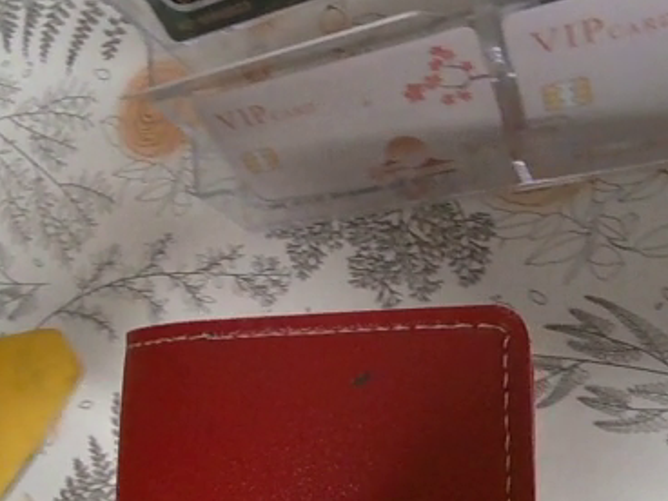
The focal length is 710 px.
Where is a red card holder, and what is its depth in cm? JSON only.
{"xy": [373, 431], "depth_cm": 10.2}
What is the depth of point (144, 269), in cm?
27.6
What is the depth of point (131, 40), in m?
0.29
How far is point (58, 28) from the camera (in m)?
0.31
